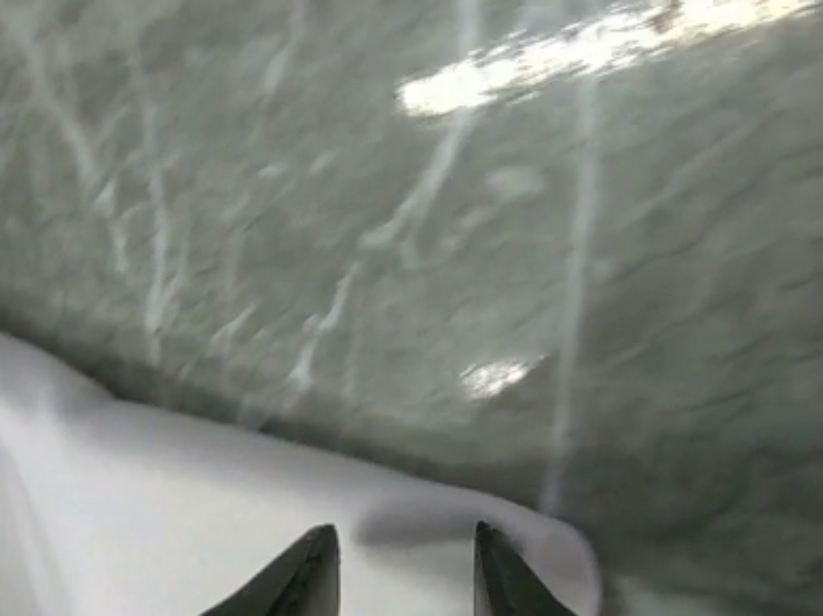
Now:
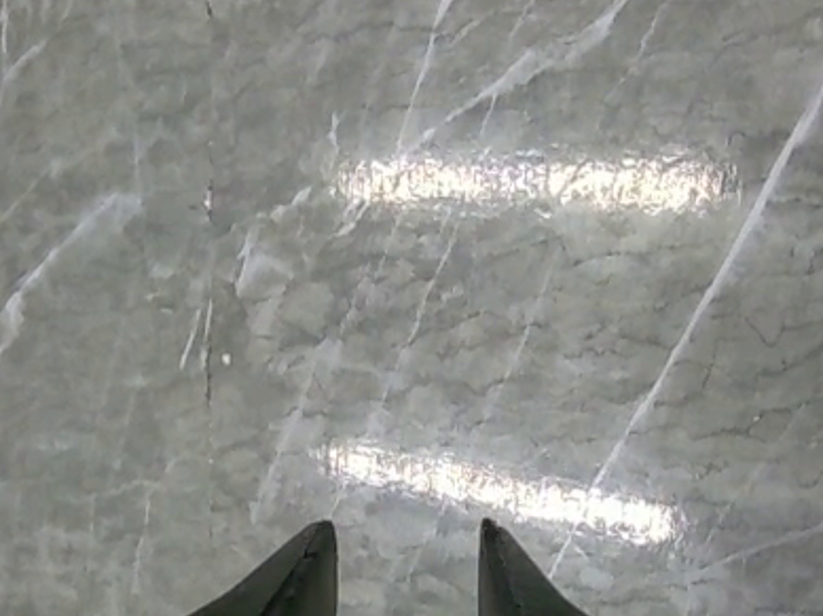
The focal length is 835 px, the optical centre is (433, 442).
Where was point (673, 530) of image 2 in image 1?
out of view
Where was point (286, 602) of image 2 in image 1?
on the gripper
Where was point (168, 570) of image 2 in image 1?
out of view
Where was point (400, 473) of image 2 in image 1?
out of view
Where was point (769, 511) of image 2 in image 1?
out of view
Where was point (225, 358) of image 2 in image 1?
out of view
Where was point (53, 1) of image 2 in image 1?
out of view
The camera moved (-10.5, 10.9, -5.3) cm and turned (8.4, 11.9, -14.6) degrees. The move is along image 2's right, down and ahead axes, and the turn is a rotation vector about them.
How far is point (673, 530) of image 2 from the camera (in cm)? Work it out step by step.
In image 1: out of view, so can't triangulate
Depth: about 23.2 cm
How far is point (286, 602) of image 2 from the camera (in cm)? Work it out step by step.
In image 1: it moves with the camera, so can't triangulate
Depth: about 10.7 cm
